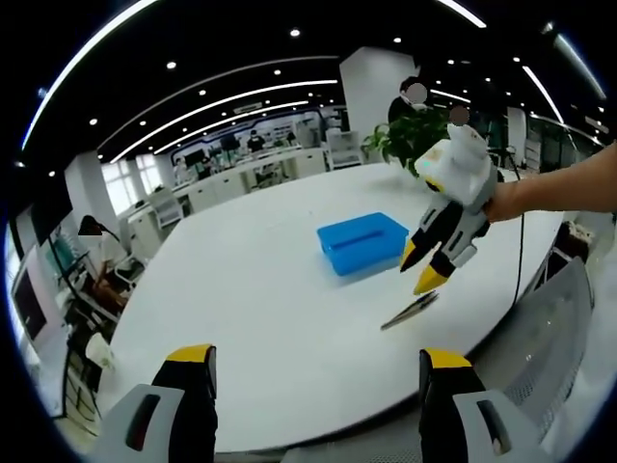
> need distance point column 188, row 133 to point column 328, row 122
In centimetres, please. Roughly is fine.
approximately 406 cm
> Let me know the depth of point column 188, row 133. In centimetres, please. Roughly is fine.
approximately 425 cm
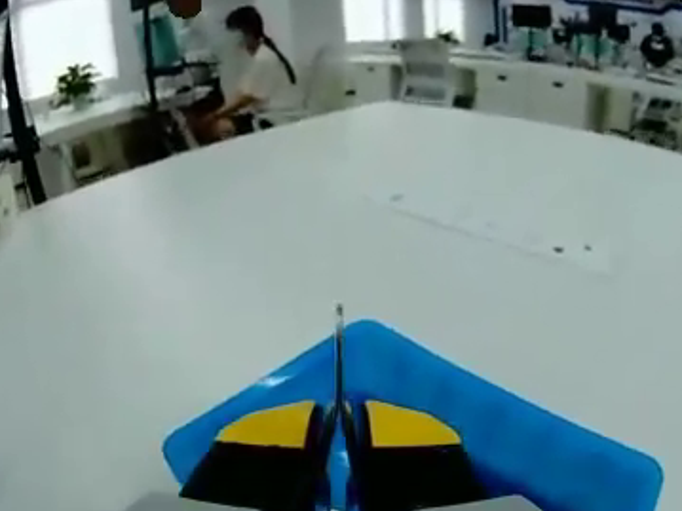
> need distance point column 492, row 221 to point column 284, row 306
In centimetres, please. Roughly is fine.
approximately 24 cm
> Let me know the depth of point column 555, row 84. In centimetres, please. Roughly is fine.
approximately 201 cm
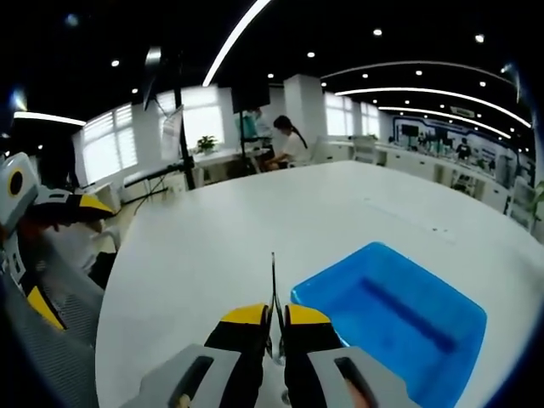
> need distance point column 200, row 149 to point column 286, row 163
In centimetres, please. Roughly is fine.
approximately 174 cm
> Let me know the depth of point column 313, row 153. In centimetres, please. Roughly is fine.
approximately 215 cm
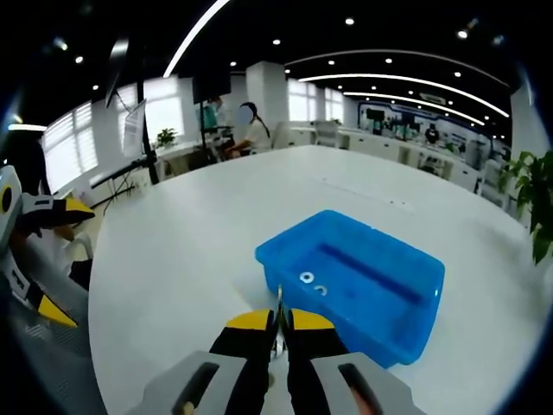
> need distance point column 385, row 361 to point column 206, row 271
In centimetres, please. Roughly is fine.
approximately 22 cm
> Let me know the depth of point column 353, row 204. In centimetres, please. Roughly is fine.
approximately 36 cm
